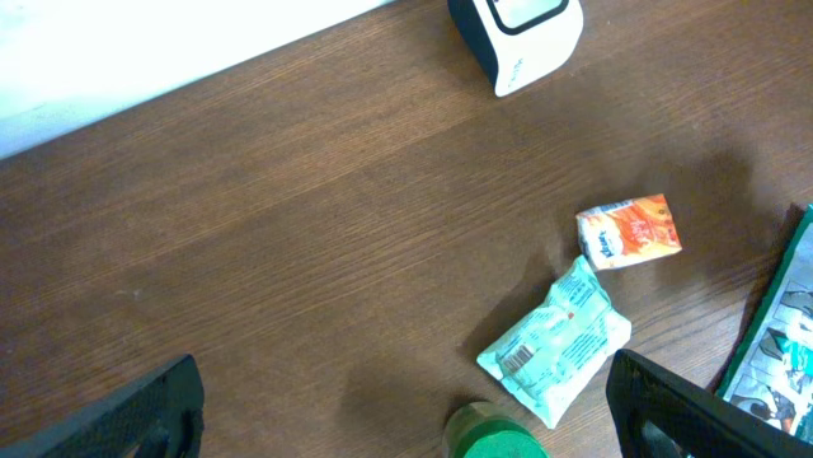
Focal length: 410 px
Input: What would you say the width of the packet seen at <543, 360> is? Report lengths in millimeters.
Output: 68 millimeters
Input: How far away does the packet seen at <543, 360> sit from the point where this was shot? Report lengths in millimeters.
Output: 340 millimeters
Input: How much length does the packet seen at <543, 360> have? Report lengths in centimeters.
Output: 11.2 centimeters
